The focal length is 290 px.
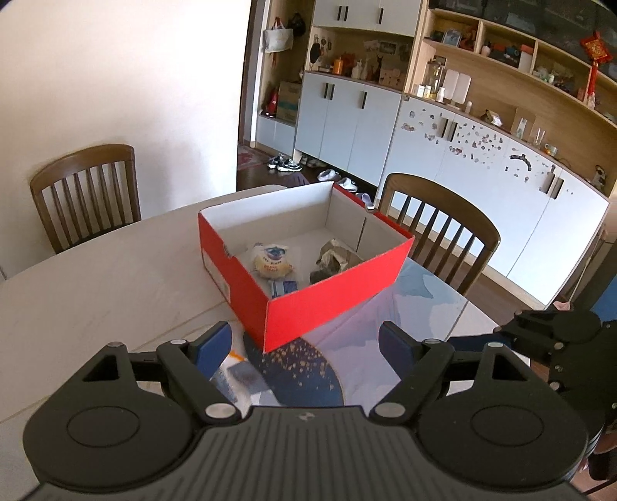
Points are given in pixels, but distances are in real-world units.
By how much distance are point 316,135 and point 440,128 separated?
1.135 metres

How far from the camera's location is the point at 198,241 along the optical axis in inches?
20.59

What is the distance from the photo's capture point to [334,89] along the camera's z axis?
2086mm

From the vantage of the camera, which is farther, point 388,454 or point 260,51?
point 260,51

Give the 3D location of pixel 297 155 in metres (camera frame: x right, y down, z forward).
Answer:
(-0.086, -1.025, 2.708)

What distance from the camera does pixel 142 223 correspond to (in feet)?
1.770

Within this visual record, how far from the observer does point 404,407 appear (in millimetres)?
61

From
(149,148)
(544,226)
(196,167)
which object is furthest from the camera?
(544,226)

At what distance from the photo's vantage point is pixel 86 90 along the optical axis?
2.188 feet

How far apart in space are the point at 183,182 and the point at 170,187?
7.0cm

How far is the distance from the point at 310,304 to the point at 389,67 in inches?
93.73

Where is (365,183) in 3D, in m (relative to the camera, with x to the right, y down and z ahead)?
(0.498, -0.635, 2.321)

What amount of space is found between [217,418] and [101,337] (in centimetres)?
39.1

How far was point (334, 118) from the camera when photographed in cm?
220.9

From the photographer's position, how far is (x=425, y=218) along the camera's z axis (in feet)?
6.450

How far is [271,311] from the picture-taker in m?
0.308

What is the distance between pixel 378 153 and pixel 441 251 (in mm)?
872

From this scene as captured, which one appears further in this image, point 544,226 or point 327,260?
point 544,226

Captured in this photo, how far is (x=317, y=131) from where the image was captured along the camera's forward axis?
2.382 meters

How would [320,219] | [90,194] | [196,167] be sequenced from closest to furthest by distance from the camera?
[320,219] → [90,194] → [196,167]

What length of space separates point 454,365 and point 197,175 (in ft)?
4.547

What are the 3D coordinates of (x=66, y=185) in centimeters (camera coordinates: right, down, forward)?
(-90.1, -27.9, 78.5)

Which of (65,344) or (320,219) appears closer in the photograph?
(65,344)
